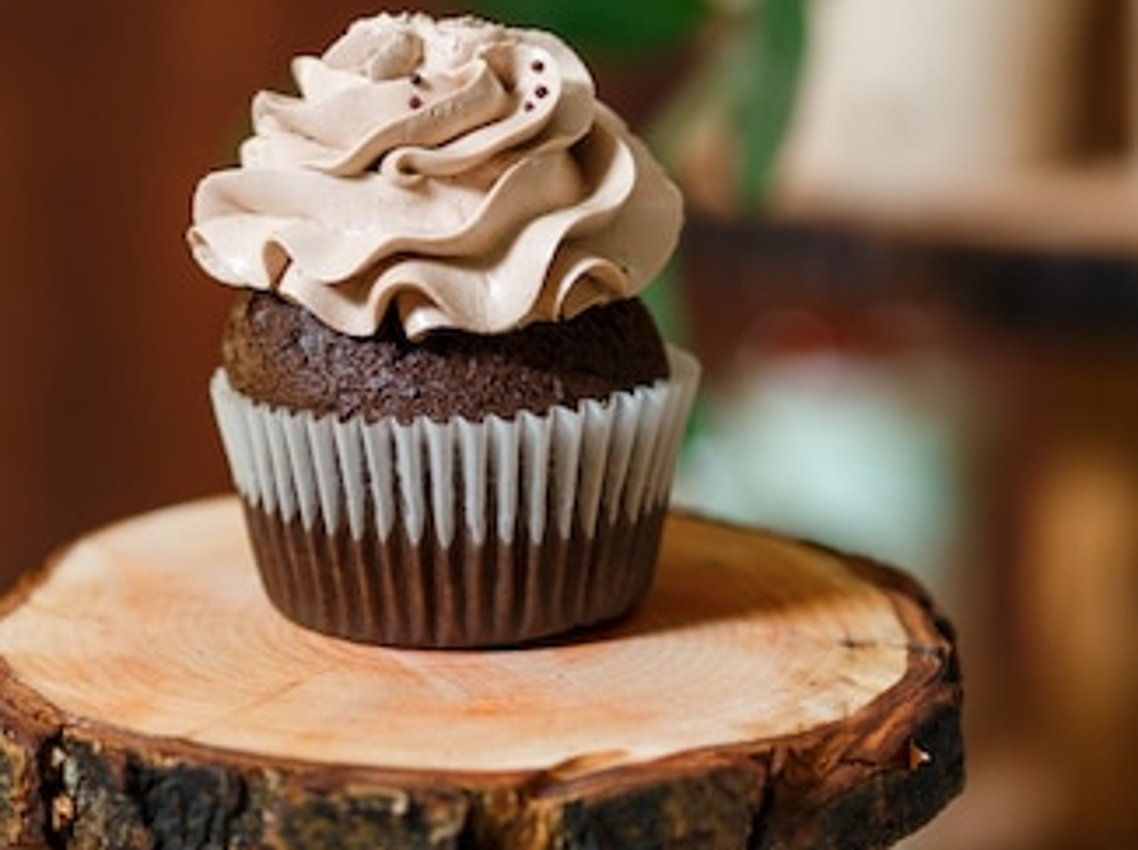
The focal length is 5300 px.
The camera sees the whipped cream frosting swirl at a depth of 0.76 metres.
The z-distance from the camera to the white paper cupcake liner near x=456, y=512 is 0.77 metres.
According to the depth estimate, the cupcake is 0.76 metres from the camera.
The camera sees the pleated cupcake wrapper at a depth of 0.76 metres.
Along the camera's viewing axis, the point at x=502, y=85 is 0.77 metres out.
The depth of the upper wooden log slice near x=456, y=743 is 0.74 metres.
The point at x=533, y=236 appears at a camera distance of 0.76 metres.
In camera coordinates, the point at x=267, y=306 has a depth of 0.77 metres.
